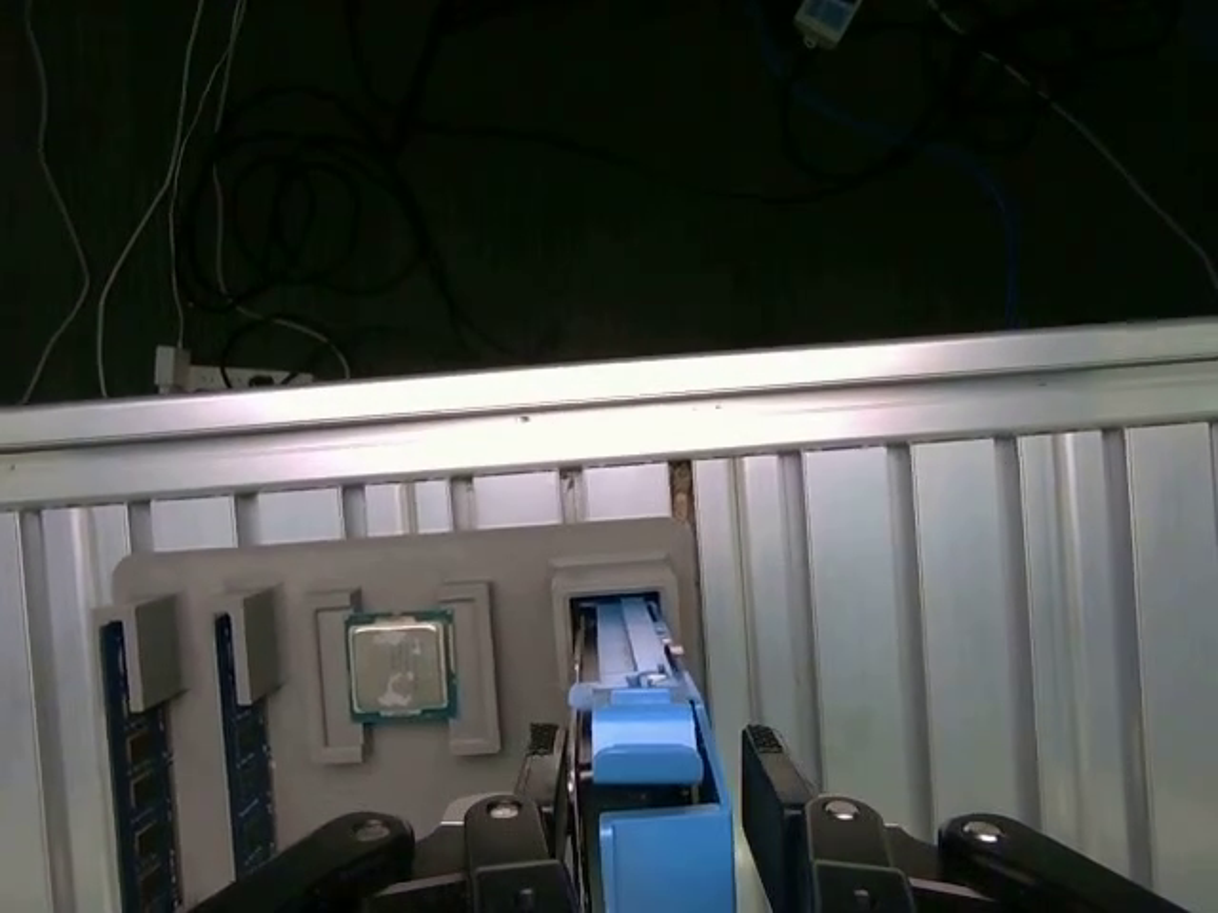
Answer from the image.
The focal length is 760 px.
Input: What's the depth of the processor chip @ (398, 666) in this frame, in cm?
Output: ~25.3 cm
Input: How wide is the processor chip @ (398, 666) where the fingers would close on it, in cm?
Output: ~3.6 cm
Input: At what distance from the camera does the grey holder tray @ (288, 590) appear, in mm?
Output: ~263 mm
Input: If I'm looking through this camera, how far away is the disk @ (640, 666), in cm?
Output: ~16.1 cm
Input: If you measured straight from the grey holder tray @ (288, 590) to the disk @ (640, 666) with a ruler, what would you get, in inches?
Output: ~6.2 in
